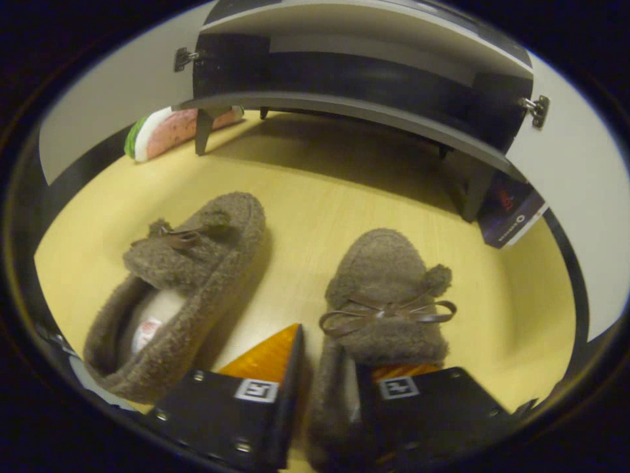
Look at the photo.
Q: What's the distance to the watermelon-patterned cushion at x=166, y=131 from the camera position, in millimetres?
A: 370 mm
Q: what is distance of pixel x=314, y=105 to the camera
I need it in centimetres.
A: 22.8 cm
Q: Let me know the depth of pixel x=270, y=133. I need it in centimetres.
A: 47.8 cm
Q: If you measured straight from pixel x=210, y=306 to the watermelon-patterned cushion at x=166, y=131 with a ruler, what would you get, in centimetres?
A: 52.1 cm
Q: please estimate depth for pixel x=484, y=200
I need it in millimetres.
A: 275 mm
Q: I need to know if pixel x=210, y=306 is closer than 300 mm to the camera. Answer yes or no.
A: Yes
